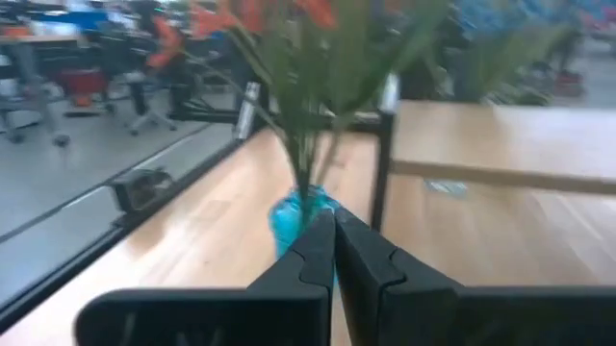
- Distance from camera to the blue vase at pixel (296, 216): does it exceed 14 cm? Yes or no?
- yes
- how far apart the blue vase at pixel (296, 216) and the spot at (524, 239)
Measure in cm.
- 28.5 cm
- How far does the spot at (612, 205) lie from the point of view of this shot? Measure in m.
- 0.429 m
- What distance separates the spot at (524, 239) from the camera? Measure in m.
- 0.363 m
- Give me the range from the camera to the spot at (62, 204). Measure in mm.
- 2014 mm
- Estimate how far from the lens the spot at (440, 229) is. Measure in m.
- 0.384 m
